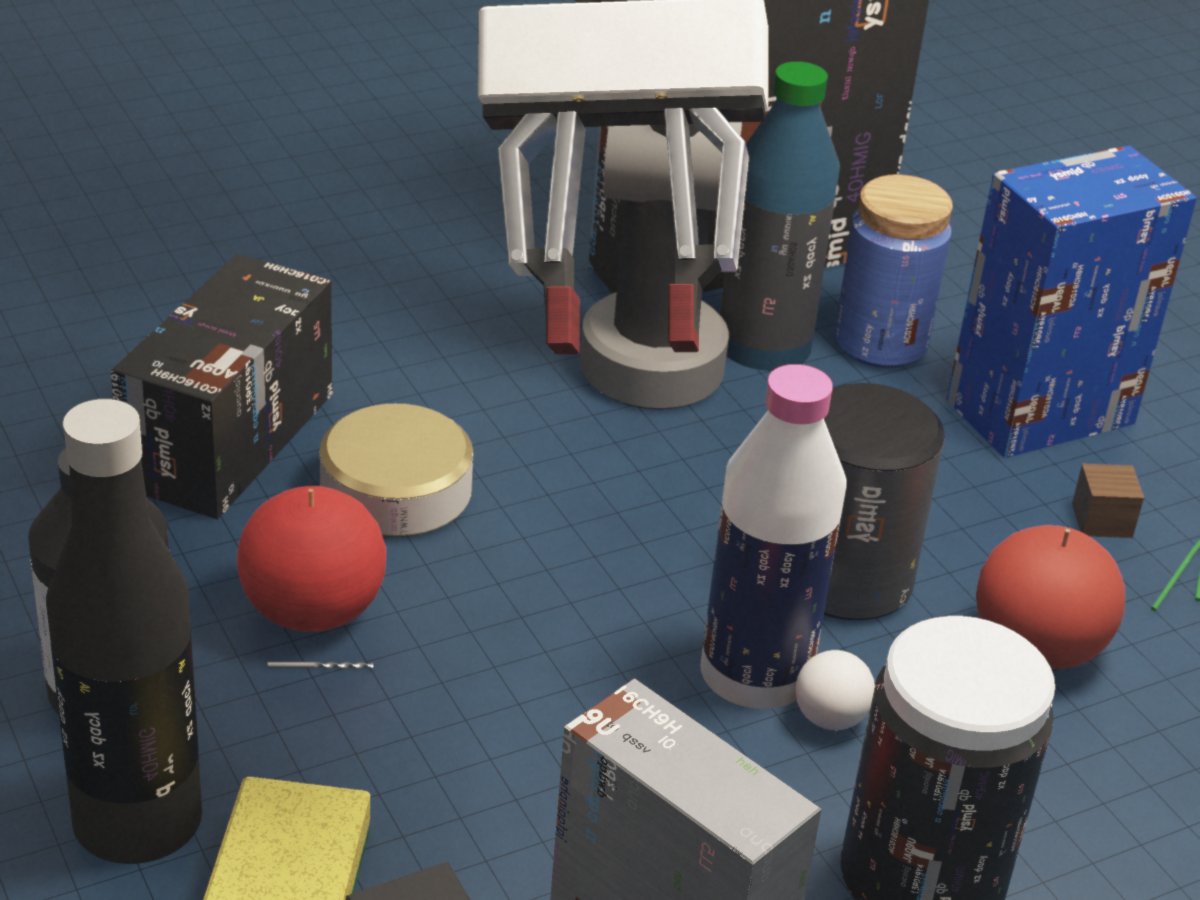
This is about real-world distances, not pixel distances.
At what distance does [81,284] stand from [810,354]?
0.465m

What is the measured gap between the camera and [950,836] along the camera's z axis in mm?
927

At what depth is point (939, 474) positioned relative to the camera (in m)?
1.255

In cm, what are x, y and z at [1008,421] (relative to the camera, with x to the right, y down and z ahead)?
(24.1, -1.7, 125.8)

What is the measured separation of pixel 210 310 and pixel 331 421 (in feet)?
0.347

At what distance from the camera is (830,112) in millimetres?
1351

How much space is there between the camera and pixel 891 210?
1278 millimetres

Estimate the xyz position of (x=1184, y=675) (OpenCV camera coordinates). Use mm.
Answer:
(310, 120, 1129)

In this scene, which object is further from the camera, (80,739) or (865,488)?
(865,488)

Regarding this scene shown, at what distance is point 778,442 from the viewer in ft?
3.291

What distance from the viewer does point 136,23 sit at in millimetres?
1644

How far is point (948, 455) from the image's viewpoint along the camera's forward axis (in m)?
1.270

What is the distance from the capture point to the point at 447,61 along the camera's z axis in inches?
64.14

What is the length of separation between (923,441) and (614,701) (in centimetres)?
33.5

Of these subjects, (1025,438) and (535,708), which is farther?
(1025,438)

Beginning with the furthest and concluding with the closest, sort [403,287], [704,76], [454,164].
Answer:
[454,164] → [403,287] → [704,76]

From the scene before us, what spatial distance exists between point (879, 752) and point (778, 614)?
0.133 metres

